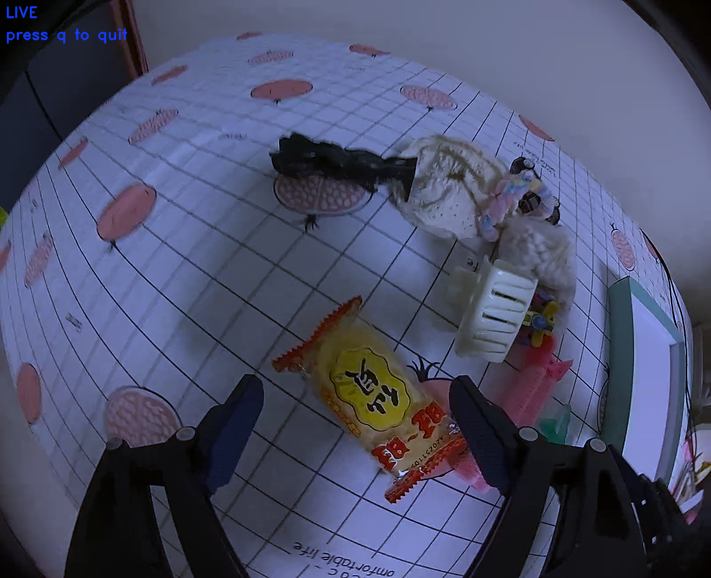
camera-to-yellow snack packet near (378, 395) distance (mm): 118
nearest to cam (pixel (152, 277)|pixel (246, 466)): pixel (246, 466)
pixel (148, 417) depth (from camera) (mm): 122
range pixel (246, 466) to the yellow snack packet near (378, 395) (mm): 84
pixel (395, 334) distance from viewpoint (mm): 155
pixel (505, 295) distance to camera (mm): 116
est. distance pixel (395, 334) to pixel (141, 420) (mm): 168
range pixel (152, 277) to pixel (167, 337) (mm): 47
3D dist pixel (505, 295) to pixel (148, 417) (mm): 211
